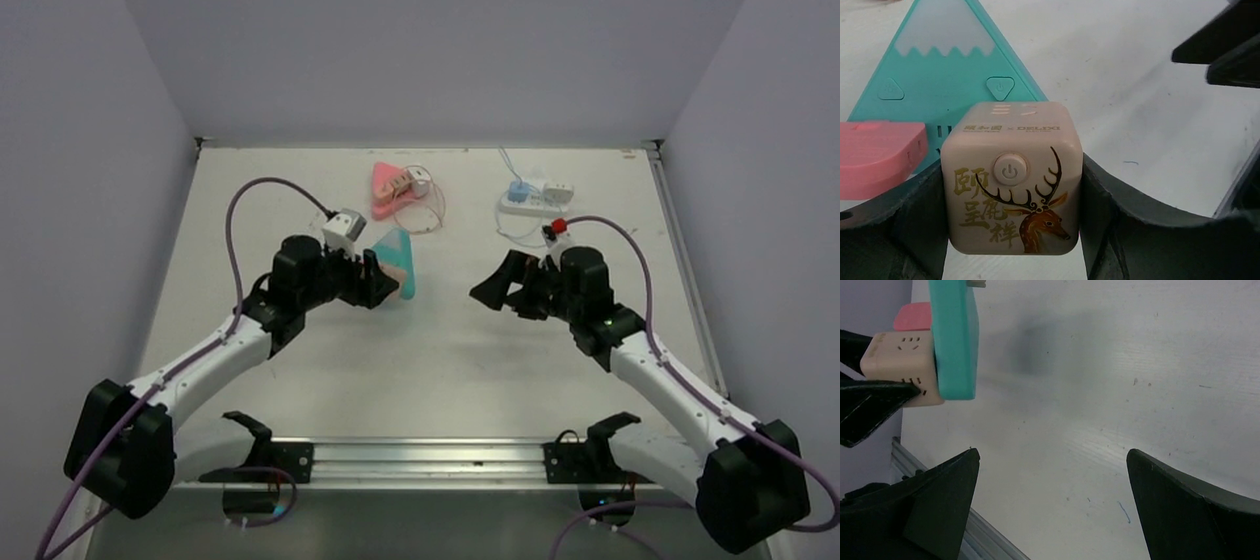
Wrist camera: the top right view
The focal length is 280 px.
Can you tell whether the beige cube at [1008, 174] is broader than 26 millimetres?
yes
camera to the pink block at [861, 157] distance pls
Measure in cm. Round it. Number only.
12
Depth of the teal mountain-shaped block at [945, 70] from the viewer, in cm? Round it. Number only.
16
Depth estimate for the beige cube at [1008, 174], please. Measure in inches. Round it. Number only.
4
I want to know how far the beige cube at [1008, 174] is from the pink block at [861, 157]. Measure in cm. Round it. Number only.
7
